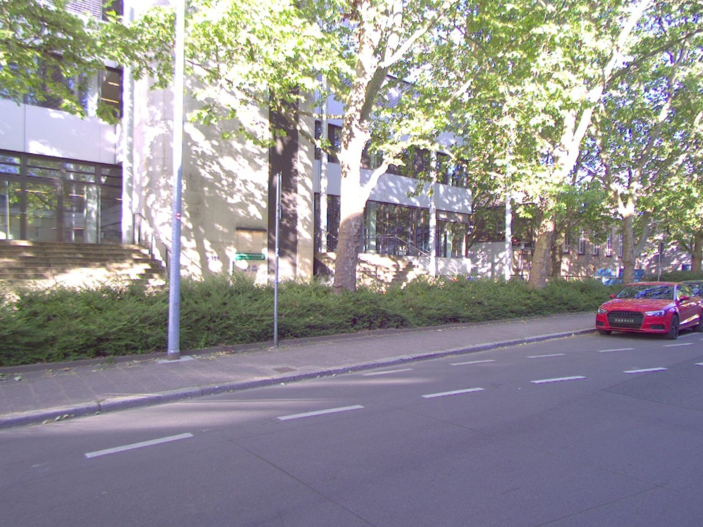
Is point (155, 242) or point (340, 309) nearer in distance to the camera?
point (340, 309)

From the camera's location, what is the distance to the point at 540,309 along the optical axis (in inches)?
628

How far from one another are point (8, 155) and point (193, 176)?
1048 centimetres

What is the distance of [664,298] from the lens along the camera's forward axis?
12.4 meters

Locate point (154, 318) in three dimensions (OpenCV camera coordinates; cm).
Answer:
(-341, 92, 834)

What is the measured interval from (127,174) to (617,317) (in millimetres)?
15239

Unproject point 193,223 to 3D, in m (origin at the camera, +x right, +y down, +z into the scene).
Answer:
(-5.42, -1.33, 16.61)

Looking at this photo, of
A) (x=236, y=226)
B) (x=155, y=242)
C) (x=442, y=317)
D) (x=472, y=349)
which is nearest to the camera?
(x=472, y=349)

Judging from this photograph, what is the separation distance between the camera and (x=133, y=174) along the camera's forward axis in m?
17.4

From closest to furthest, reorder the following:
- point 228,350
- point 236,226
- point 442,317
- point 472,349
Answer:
point 228,350, point 472,349, point 442,317, point 236,226

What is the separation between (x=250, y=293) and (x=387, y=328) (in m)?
3.29

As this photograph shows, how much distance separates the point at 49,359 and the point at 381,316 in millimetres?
6744

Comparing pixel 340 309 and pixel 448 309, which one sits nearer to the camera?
pixel 340 309

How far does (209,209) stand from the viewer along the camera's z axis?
55.6 ft

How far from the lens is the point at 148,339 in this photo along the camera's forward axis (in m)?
7.96

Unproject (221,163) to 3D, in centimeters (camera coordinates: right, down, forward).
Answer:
(-461, -343, 1729)

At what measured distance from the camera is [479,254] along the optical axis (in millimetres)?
44990

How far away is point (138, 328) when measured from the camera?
7.92 m

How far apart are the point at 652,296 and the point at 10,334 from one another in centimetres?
1399

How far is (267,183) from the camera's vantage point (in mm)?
18461

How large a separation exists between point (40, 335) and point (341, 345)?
5067mm

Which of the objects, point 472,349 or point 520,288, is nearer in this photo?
point 472,349

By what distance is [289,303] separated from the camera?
33.9ft
